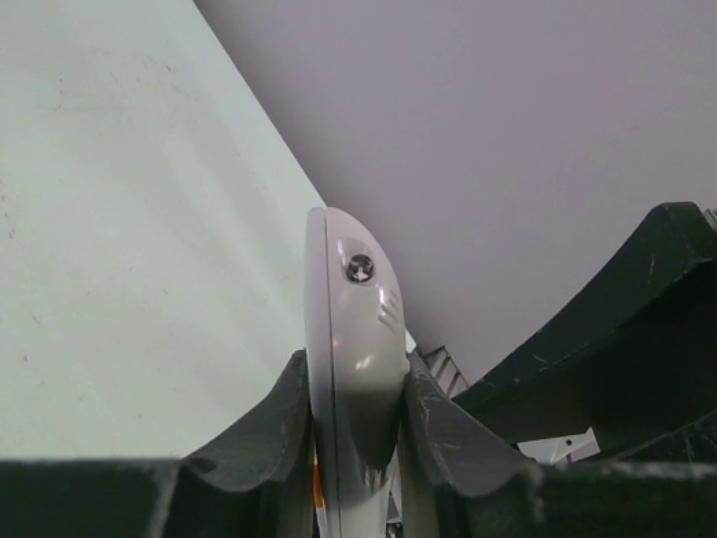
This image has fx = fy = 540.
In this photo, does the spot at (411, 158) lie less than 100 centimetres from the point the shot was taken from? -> yes
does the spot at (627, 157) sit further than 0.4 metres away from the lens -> yes
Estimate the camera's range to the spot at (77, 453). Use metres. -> approximately 0.326 metres
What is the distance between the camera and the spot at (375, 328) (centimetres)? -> approximately 11.0 centimetres
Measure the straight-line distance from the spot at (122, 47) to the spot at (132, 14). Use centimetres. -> approximately 8.3 centimetres
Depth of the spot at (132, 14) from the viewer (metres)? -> approximately 0.657 metres
